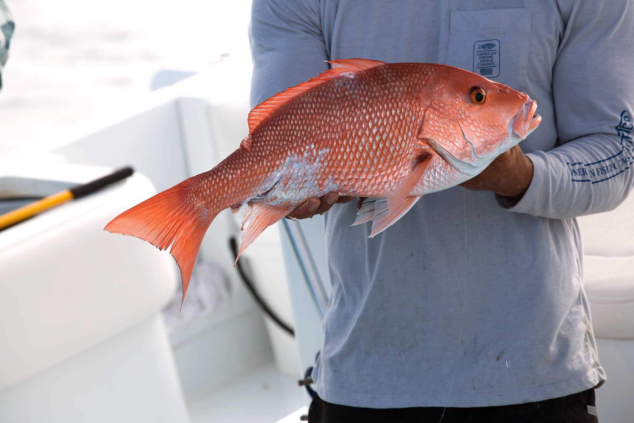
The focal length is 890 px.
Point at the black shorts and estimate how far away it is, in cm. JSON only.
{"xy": [475, 414], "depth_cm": 133.9}
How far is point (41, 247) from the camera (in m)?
1.63
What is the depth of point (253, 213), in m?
1.18
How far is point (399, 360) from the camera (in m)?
1.38
